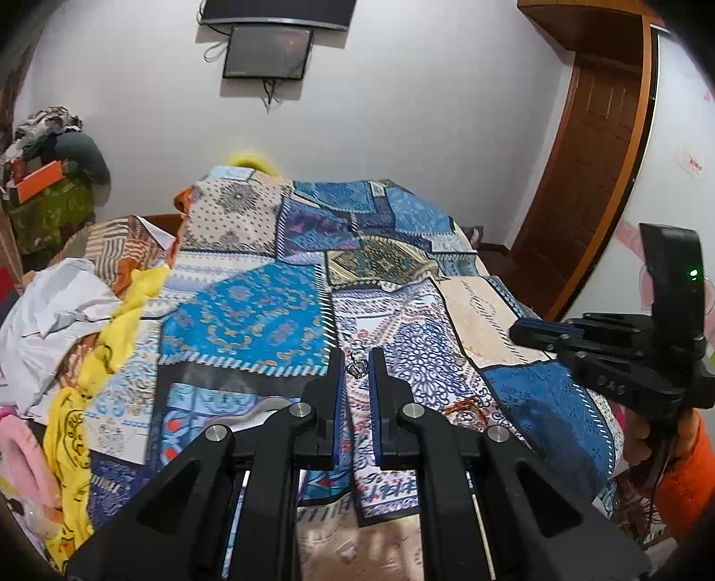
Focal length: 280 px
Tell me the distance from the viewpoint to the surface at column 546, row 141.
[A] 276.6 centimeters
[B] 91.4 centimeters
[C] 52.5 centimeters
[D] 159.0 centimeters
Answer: D
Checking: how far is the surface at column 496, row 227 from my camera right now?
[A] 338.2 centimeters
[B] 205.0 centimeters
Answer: B
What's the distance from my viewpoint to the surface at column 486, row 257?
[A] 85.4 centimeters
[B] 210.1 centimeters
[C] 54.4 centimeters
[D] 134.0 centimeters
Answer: B
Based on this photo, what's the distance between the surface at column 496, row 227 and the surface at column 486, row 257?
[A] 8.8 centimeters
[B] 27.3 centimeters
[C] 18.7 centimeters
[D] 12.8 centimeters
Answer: B
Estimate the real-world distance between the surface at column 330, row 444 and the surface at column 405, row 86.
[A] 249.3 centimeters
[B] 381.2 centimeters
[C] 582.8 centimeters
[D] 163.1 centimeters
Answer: D
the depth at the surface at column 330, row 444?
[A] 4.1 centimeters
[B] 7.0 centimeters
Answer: B
